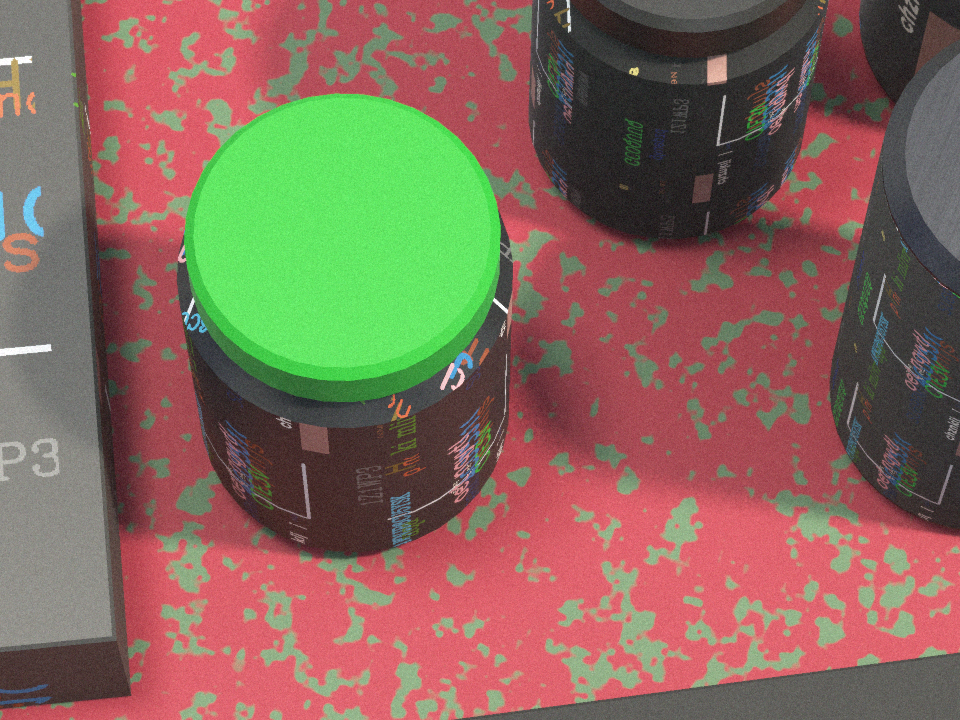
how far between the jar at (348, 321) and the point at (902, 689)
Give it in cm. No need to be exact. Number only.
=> 14
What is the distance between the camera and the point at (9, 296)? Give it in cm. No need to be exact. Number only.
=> 80
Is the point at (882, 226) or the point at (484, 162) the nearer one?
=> point at (882, 226)
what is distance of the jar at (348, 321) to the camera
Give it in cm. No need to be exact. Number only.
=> 73
